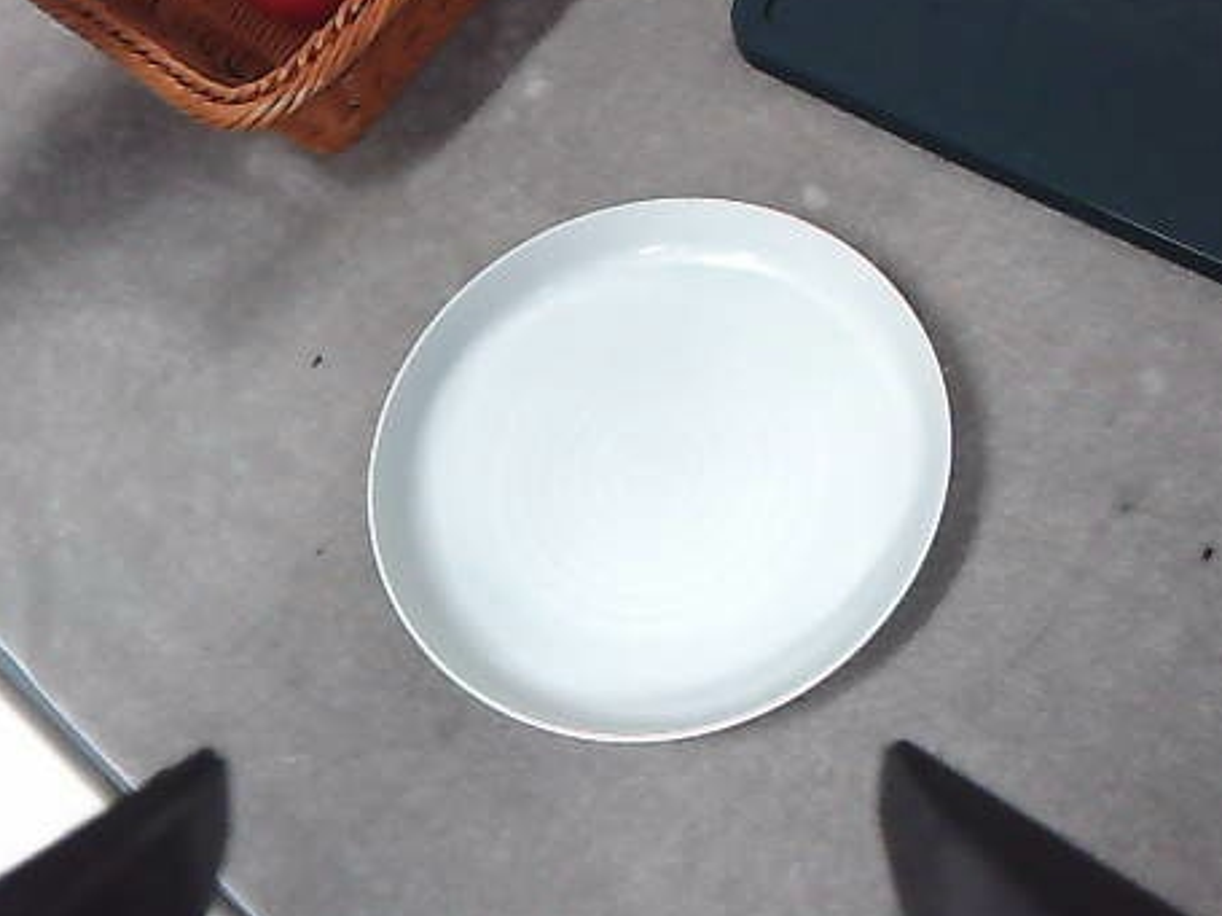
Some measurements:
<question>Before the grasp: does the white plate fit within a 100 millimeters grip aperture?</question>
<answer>nope</answer>
